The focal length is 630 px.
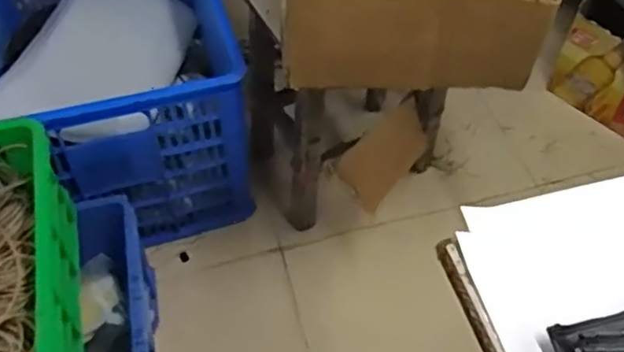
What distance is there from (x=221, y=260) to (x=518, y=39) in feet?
2.54

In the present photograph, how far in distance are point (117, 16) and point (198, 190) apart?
0.45m

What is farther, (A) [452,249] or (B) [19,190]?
(B) [19,190]

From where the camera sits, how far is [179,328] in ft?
4.46

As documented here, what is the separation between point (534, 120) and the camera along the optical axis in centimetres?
164.2

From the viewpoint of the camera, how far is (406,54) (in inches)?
34.31

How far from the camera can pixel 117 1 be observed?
4.671 feet

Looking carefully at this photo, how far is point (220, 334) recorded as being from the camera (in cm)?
137.6

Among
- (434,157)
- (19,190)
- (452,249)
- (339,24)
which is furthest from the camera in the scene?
(434,157)

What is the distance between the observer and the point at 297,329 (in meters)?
1.38

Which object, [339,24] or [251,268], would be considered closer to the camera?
[339,24]

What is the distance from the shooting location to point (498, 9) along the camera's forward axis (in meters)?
0.81

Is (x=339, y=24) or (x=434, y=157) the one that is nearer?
(x=339, y=24)

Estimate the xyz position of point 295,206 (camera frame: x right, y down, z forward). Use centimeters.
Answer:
(-3.0, 6.0, 131.3)

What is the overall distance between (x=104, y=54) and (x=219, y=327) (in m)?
0.61

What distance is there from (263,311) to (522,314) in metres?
1.02

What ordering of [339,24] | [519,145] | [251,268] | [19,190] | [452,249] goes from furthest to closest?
[519,145]
[251,268]
[19,190]
[339,24]
[452,249]

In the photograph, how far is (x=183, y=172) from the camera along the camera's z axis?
1.19 m

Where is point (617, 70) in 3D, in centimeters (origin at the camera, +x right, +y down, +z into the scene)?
(73.6, -25.2, 143.2)

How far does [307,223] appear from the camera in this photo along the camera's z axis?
52.57 inches

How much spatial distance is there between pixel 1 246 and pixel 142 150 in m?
0.27

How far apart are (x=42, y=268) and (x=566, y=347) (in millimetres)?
630

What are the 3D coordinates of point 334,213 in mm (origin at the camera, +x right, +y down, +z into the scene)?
(52, 76, 1350)
